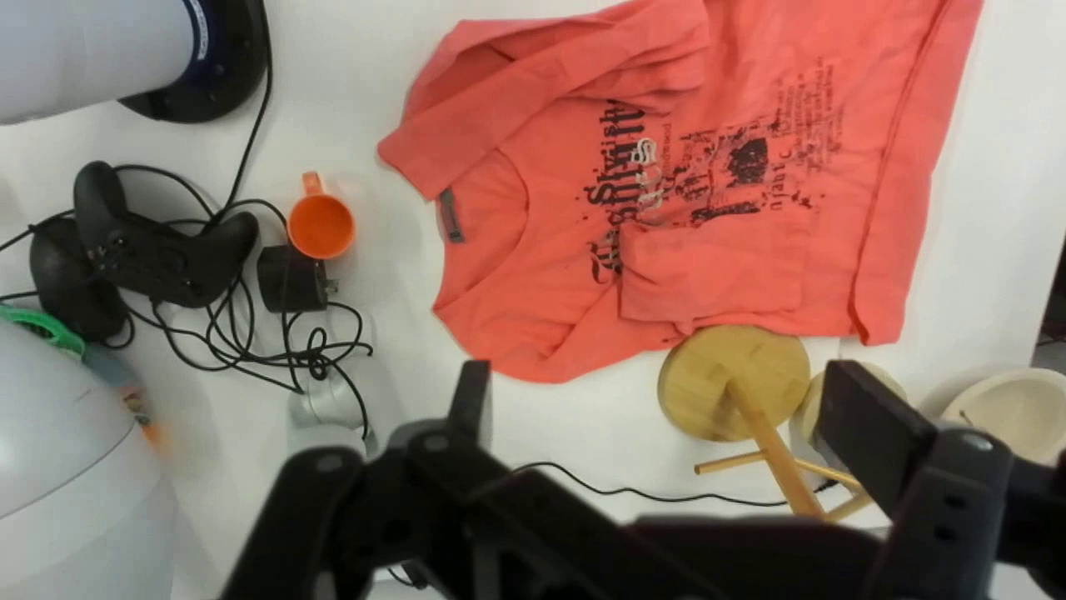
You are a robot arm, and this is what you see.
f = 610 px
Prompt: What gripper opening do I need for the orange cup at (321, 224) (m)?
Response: 0.057m

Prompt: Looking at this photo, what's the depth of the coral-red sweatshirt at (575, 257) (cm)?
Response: 60.2cm

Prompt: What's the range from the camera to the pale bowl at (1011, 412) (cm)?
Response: 68.9cm

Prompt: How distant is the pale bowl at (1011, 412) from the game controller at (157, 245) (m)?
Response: 0.898m

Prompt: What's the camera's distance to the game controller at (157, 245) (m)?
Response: 0.538m

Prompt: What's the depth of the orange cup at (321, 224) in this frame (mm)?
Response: 555mm

